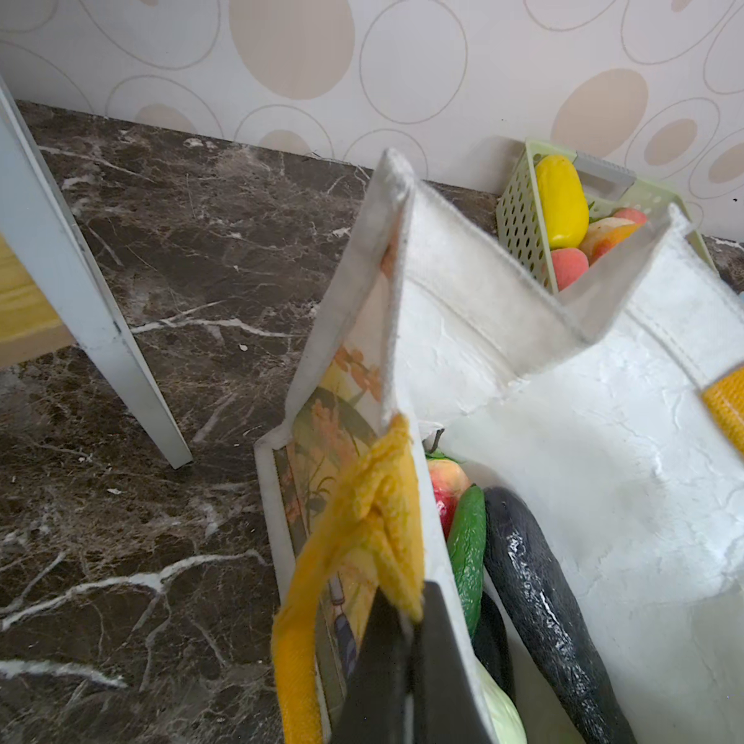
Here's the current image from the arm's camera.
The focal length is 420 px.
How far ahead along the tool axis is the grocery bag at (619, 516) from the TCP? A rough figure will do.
Approximately 10 centimetres.
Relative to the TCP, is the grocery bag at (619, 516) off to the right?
Yes.
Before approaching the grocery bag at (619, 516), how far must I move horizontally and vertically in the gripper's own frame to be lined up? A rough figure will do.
Right by 11 centimetres, then down by 7 centimetres.
